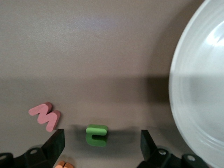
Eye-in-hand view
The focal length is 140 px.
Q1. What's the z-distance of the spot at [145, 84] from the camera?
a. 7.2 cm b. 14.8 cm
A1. b

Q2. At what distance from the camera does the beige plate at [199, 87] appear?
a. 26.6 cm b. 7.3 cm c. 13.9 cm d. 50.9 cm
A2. c

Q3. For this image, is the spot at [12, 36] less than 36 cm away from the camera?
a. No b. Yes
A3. b

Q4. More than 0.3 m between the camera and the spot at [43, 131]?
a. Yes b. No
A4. b

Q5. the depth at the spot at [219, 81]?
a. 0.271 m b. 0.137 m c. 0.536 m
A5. b

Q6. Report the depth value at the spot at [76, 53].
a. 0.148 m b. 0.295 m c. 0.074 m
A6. a

